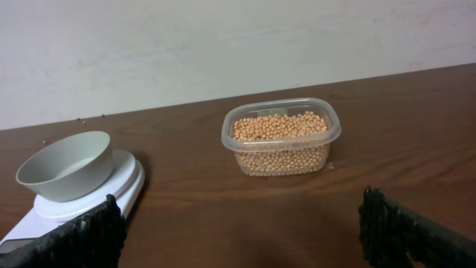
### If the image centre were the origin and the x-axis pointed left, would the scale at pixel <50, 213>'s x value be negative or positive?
positive

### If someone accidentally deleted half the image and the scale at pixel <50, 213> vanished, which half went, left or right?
left

